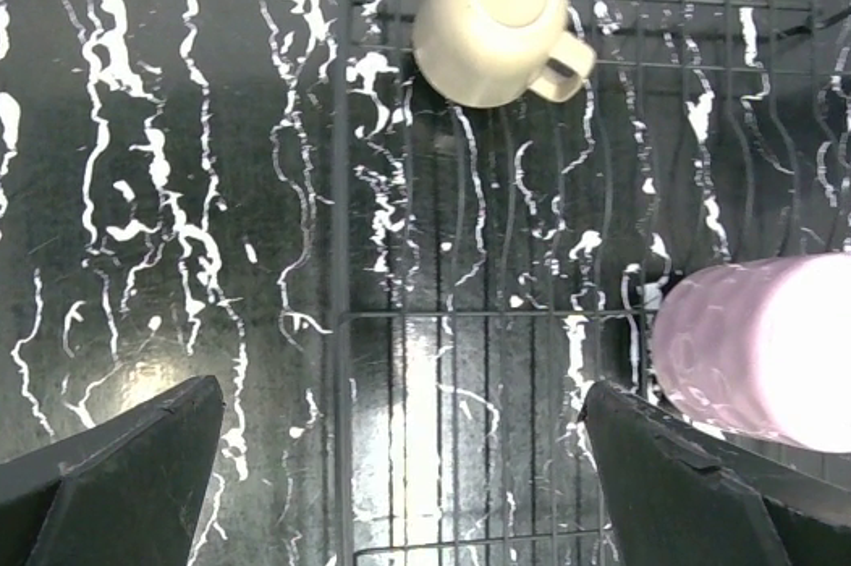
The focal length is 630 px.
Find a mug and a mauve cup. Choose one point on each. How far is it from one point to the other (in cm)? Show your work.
Mug: pixel (497, 18), depth ≈ 26.3 cm
Mauve cup: pixel (793, 353), depth ≈ 24.9 cm
Difference in the image plane ≈ 18.2 cm
Depth difference = 26.3 − 24.9 = 1.4 cm
Total distance = √(difference in the image plane² + depth difference²) = √(18.2² + 1.4²) = 18.3 cm
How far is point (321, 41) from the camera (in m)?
0.330
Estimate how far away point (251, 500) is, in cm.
32.4
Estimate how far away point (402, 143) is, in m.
0.337
